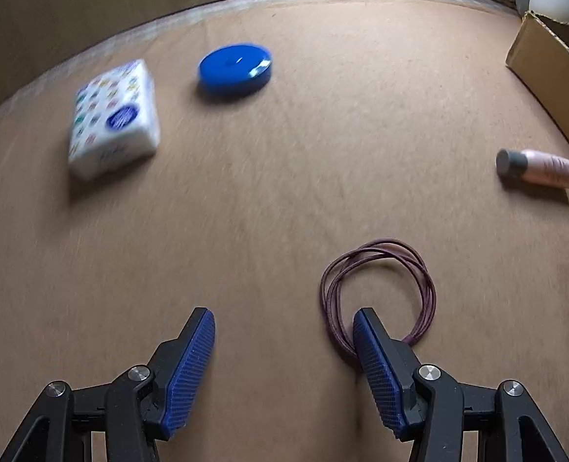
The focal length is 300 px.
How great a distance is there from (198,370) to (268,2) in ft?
1.061

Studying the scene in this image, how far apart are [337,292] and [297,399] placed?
0.166 ft

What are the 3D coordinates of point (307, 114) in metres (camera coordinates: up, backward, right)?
(0.070, -0.172, 0.014)

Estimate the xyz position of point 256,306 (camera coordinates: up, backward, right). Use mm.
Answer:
(-33, -130, -12)

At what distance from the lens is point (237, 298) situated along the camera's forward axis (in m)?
0.132

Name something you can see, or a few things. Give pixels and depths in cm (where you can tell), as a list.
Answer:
- box [566, 66]
- bottle [541, 167]
- blue round lid [235, 70]: 17.5 cm
- tissue pack [115, 119]: 14.6 cm

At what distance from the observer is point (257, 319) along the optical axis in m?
0.128

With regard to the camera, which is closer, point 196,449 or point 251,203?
point 196,449

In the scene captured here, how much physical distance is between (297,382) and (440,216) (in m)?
0.107

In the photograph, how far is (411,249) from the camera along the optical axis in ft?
0.448

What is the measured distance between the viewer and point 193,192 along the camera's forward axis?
155 mm

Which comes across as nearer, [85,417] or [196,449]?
[85,417]

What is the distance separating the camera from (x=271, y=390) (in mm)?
115

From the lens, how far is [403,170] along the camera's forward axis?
0.154 meters

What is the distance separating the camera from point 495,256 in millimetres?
132

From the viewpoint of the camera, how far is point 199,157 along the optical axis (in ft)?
0.536

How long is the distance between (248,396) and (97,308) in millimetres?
89

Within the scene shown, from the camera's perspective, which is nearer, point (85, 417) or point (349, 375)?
point (85, 417)
